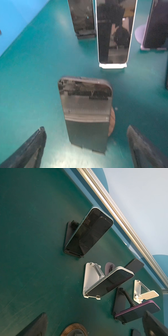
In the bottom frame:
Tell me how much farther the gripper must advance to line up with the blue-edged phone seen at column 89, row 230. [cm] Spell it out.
Nineteen centimetres
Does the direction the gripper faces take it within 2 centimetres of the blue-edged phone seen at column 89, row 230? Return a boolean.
False
